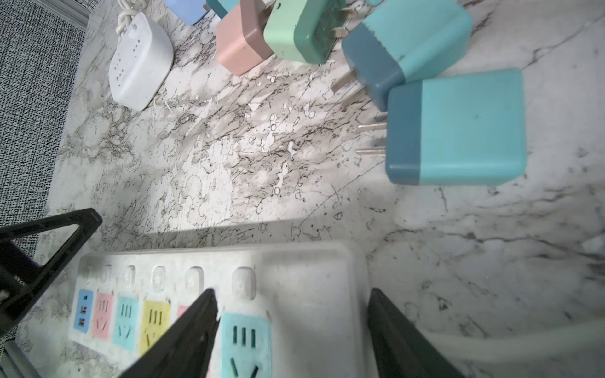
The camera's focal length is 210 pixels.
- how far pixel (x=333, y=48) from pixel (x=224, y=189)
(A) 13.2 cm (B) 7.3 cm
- A
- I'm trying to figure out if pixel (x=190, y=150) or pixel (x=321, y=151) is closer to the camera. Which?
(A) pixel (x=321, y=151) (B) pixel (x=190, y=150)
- A
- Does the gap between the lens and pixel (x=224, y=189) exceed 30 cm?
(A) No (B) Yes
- A
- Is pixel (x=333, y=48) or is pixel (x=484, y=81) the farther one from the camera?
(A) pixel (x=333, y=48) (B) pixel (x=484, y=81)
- A
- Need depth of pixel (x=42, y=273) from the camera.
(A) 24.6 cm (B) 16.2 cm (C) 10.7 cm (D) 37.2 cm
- B
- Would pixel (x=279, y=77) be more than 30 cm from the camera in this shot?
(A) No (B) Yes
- A
